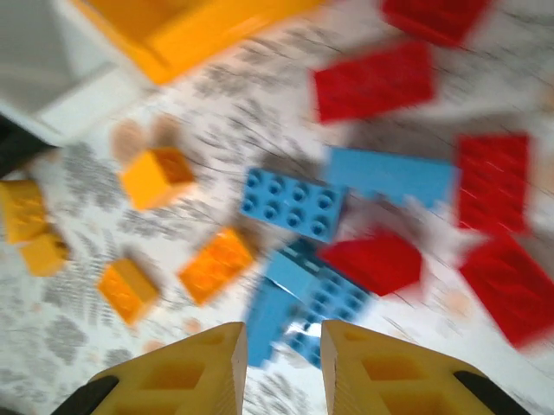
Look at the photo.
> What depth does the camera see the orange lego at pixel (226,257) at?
~23.1 centimetres
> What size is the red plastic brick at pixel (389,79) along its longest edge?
~6.0 centimetres
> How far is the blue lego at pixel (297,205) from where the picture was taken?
~20.4 centimetres
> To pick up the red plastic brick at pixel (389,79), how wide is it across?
~3.1 centimetres
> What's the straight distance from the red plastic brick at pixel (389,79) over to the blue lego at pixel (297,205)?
~8.5 centimetres
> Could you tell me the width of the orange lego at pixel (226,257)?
~2.9 centimetres
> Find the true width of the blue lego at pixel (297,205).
~3.1 centimetres
